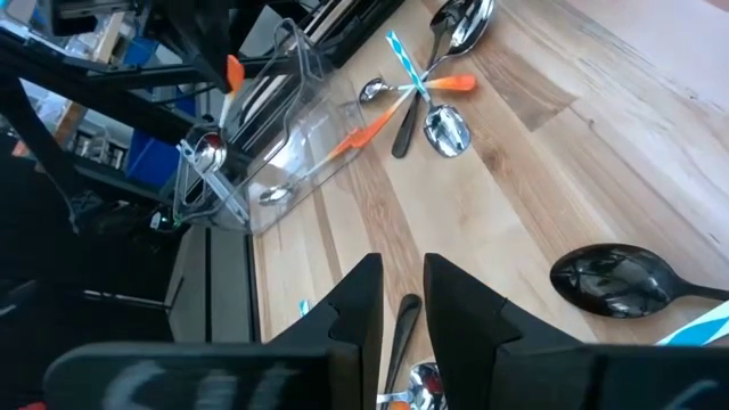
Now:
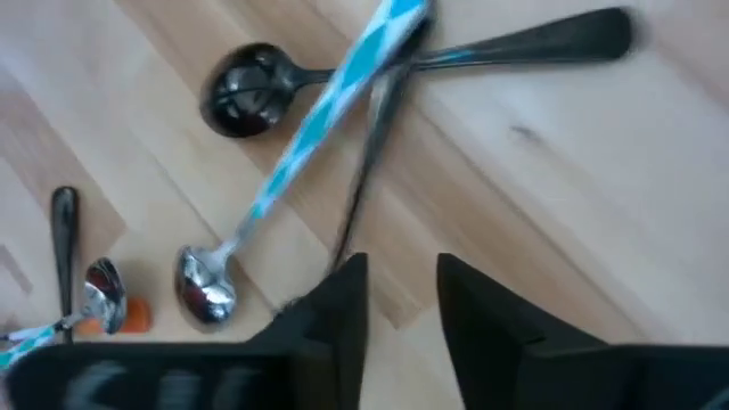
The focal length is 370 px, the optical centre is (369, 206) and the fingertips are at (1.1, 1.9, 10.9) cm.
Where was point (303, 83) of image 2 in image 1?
[684, 293]
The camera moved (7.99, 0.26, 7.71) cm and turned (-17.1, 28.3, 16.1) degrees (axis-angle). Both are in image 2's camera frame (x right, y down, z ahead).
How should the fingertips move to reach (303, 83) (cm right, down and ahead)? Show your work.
Same point in image 1: (684, 293)
Lens distortion: small
Corrected for the turn = (684, 293) rotated by (17.1, -28.3, -16.1) degrees = (445, 125)
Parallax in x = 445 - 303 = 142 px
Pixels from centre = 445 - 369 = 76 px
Depth = (focal length * move right - pixels from centre * move ahead) / parallax = (370 * 7.99 - 76 * 7.71) / 142 = (2956.3 - 585.96) / 142 = 2370.34 / 142 = 16.7 cm
Right of the camera = (x - centre x) * depth / focal length = (303 - 369) * 16.7 / 370 = -3.0 cm
Down from the camera = (y - centre y) * depth / focal length = (83 - 206) * 16.7 / 370 = -5.6 cm
From the fingertips = (right, down, depth) - fingertips = (-3.0, -5.6, 16.7) - (1.1, 1.9, 10.9) = (-4.1, -7.5, 5.8) cm
Between the fingers? no
